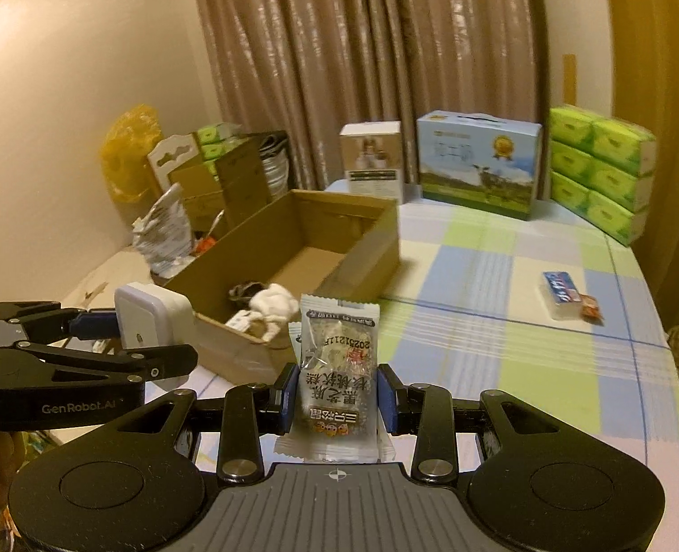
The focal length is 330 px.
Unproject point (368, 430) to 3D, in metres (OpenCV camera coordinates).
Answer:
(0.012, 0.061, 0.124)

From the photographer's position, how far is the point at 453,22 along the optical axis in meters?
1.11

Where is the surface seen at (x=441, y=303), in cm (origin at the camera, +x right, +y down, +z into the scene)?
(16.0, 4.2, 51.1)

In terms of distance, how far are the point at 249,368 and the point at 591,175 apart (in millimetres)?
778

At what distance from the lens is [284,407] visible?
0.10 m

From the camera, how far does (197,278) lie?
0.47 meters

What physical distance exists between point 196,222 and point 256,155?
441 millimetres

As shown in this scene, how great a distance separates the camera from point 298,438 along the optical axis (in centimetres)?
12.1

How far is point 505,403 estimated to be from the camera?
0.08 m

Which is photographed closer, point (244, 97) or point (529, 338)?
point (529, 338)

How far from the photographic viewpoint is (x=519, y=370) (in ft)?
1.26

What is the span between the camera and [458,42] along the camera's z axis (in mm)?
1160

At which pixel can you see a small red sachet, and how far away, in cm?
[590, 305], 41.8 cm

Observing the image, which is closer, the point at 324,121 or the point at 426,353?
the point at 426,353

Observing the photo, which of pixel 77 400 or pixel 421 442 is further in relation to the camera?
pixel 77 400

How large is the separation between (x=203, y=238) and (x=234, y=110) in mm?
1029

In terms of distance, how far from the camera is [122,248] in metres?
1.54

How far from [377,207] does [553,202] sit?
52.0 cm
